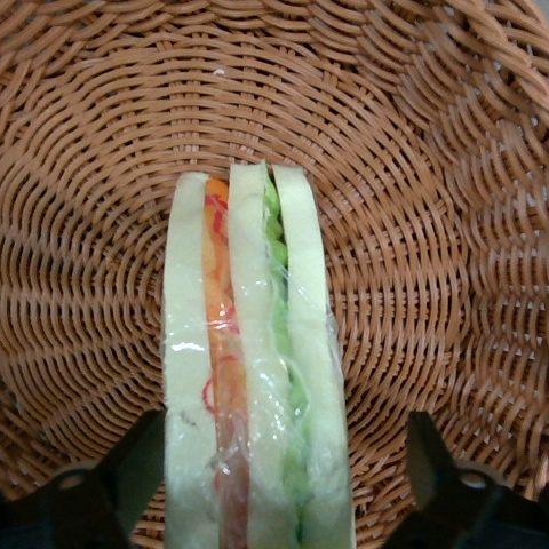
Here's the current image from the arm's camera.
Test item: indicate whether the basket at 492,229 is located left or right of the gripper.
Right
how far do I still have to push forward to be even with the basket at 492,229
16mm
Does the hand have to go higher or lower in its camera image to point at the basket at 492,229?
Up
